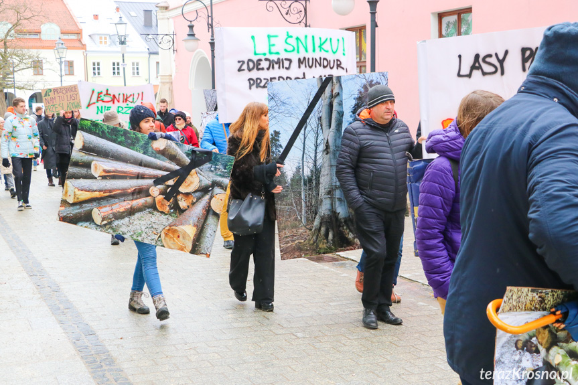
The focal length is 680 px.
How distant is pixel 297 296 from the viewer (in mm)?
6426

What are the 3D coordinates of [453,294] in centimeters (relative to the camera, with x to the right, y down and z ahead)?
(56, 35, 231)

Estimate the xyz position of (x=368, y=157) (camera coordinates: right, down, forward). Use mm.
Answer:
(616, -277, 5309)

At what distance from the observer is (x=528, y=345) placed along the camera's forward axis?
1.89 meters

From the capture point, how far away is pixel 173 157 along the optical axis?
553 centimetres

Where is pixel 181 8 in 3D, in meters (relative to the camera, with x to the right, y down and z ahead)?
(-3.89, -6.64, 24.56)

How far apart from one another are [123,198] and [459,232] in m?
2.94

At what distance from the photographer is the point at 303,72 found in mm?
7254

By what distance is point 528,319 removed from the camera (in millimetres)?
1883

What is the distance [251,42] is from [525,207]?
18.0 feet

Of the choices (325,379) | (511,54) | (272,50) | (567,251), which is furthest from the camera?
(272,50)

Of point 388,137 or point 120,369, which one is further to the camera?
point 388,137

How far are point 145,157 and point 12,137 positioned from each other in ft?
29.4

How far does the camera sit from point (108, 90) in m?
13.7

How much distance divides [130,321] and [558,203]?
4432 millimetres

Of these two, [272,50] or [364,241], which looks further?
[272,50]

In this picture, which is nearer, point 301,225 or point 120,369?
point 120,369

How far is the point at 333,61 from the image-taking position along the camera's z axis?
24.1 feet

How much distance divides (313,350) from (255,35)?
11.9 ft

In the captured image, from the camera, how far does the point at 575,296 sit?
1.93 m

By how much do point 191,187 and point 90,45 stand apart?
7482 centimetres

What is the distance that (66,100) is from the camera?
1602 cm

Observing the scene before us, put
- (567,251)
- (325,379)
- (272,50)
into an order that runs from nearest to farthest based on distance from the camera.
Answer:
(567,251)
(325,379)
(272,50)
